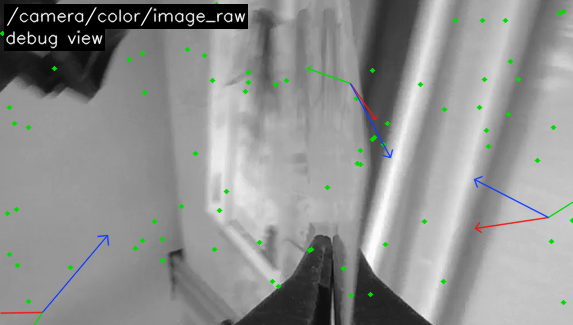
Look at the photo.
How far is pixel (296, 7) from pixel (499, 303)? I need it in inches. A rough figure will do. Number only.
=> 11
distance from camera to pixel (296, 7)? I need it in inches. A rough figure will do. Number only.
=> 17
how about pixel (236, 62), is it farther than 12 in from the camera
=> yes
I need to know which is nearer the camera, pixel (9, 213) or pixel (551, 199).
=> pixel (551, 199)
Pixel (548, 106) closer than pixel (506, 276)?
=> yes
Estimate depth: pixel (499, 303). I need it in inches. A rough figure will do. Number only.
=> 12
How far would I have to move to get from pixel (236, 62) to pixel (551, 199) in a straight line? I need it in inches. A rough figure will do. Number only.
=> 14
